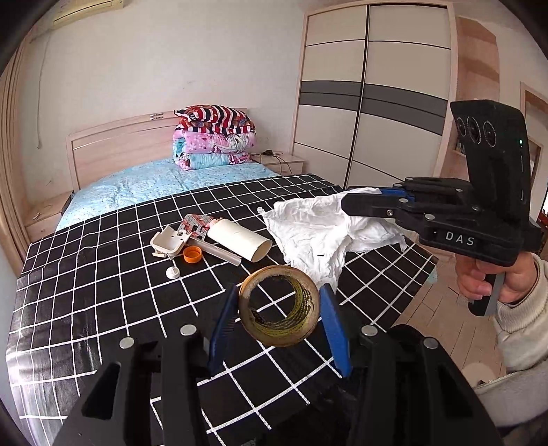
(1) I need to know: is the surface at 440,163 over 30 in from the camera?
Solution: Yes
(2) Tell me how far into the scene the surface at 109,245 sits, measured from the camera. Answer in inches. Reply in plain English.
Solution: From where the picture was taken, the surface at 109,245 is about 12.1 in away.
(3) Does the surface at 140,347 lie farther from the camera than the surface at 240,139?
Solution: No
(4) What is the distance between the camera and the surface at 373,138 in inches? Reply in plain English.
Solution: From the lens, the surface at 373,138 is about 63.7 in away.
